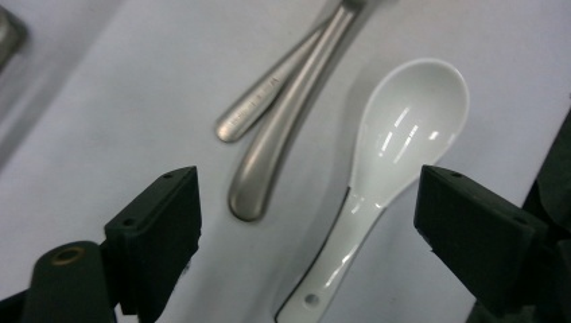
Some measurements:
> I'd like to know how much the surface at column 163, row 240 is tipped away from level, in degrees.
81
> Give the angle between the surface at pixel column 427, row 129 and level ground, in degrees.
8
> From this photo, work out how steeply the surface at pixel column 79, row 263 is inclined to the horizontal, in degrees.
64
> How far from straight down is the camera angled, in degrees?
7
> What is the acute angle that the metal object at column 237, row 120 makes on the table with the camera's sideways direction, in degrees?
48
